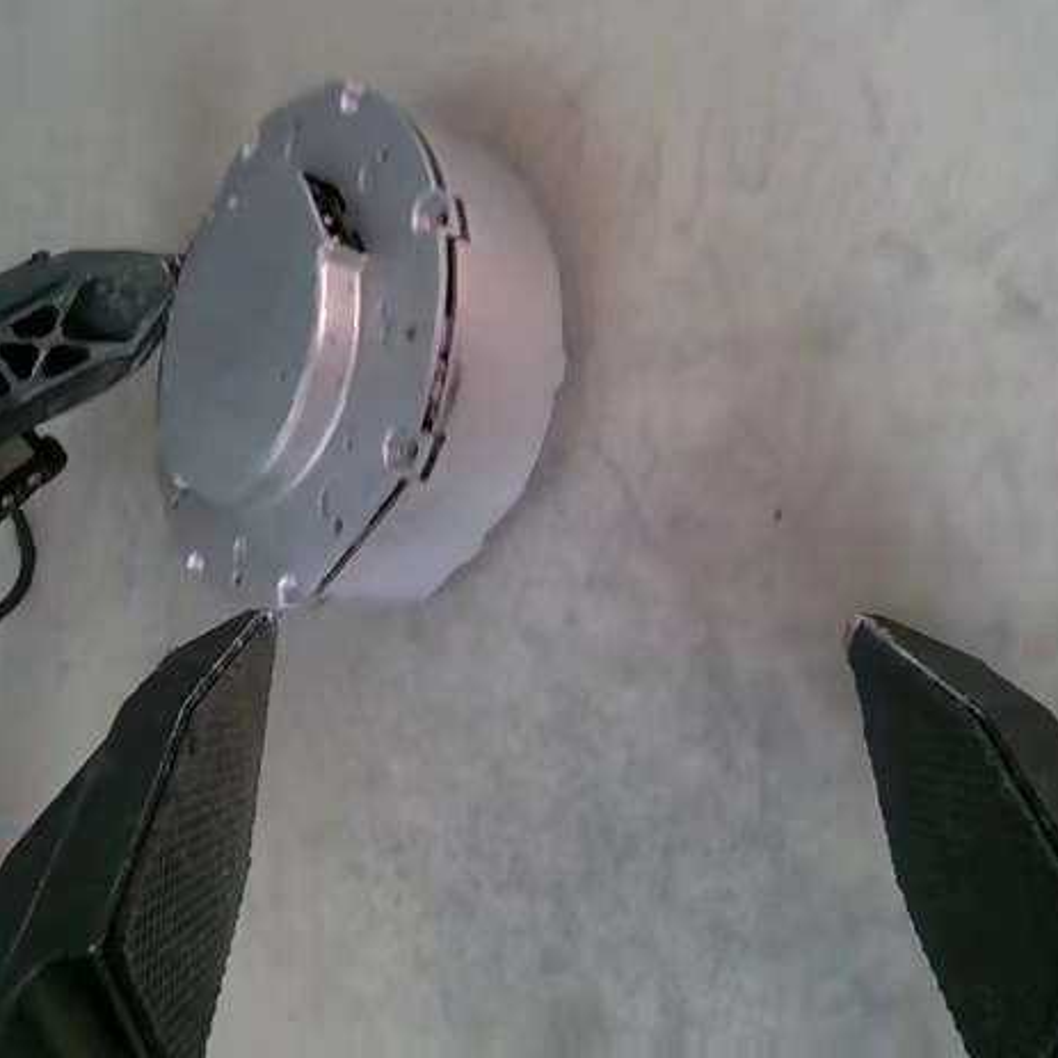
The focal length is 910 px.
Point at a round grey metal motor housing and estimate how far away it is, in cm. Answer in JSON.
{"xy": [362, 362], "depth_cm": 12.8}
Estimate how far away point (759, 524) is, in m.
0.114
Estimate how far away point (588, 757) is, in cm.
13.2
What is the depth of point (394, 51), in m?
0.176
